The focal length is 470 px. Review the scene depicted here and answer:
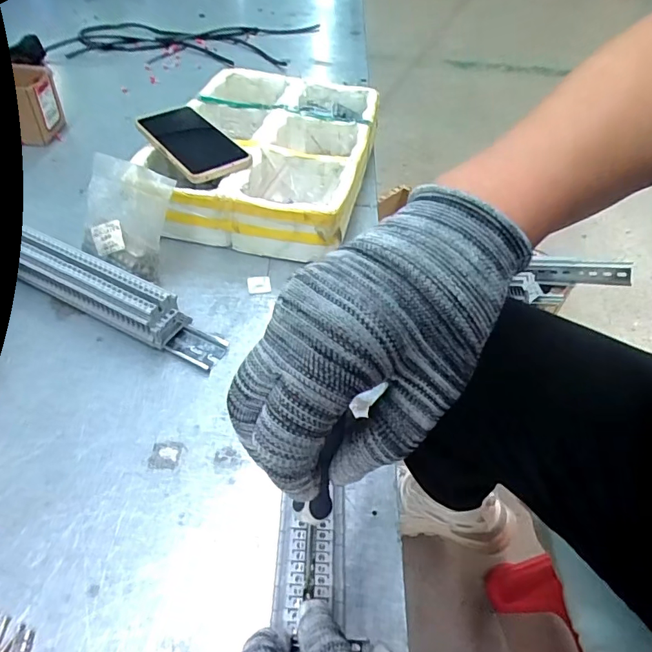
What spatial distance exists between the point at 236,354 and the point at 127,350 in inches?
4.02

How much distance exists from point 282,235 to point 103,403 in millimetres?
246

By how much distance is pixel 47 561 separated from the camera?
324mm

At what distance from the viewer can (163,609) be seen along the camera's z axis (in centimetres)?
30.6

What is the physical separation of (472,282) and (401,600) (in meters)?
0.247

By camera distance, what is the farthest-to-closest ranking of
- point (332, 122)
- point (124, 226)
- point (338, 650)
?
point (332, 122), point (124, 226), point (338, 650)

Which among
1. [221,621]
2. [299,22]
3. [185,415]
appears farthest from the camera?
[299,22]

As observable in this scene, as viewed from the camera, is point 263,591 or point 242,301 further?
point 242,301

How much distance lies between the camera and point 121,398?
41.4cm

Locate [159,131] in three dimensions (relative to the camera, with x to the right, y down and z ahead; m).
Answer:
(-0.210, -0.246, 0.598)

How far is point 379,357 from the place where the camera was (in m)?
0.162

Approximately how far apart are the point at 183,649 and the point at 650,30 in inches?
17.90

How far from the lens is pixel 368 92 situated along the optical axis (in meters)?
0.690

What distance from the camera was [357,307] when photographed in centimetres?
16.0

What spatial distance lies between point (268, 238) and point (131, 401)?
225 mm

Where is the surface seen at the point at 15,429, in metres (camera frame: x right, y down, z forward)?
(-0.254, 0.085, 0.386)

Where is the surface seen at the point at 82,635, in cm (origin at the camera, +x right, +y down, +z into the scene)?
(-15.2, 19.3, 29.6)

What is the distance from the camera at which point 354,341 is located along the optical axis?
15.7 centimetres

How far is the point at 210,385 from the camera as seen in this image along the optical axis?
1.401 feet

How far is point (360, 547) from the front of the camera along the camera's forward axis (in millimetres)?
340

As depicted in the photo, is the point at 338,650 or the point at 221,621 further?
the point at 221,621

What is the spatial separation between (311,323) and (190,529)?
0.822 ft

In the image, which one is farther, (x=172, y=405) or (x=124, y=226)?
(x=124, y=226)
